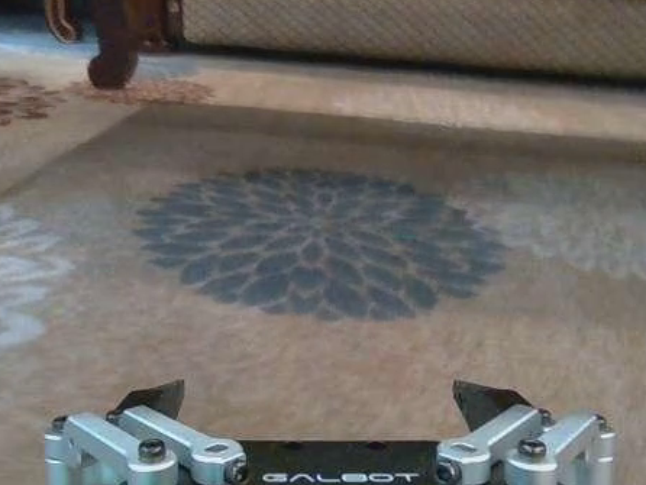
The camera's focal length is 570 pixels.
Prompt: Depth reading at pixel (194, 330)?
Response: around 40.8 cm

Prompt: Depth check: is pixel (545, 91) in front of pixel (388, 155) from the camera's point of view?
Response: no

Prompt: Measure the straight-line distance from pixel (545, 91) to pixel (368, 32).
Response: around 48.9 cm

